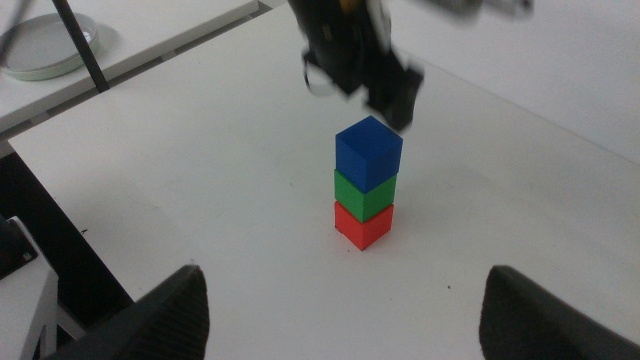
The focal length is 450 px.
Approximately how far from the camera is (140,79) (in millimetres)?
783

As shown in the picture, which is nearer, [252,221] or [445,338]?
[445,338]

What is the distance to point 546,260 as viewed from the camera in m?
0.535

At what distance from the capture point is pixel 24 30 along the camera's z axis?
0.869 metres

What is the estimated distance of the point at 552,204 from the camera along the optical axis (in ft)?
1.929

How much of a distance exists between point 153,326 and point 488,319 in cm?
8.0

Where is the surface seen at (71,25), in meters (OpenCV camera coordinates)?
(-0.360, -0.222, 0.658)

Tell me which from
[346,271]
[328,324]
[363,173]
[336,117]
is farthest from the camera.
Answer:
[336,117]

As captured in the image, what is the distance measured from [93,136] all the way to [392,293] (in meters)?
0.505

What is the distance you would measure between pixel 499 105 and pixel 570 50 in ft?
0.452

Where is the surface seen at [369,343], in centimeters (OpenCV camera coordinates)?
(5.2, 17.3, 47.6)

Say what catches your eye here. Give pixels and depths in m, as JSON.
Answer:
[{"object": "round pale disc", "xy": [45, 45], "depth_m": 0.834}]

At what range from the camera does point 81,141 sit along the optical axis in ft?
2.257

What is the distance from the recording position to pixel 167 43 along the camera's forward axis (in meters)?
0.861

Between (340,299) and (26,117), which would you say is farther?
(26,117)

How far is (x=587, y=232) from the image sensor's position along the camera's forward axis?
560mm

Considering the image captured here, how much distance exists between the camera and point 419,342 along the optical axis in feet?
1.560

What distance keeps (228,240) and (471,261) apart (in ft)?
0.969
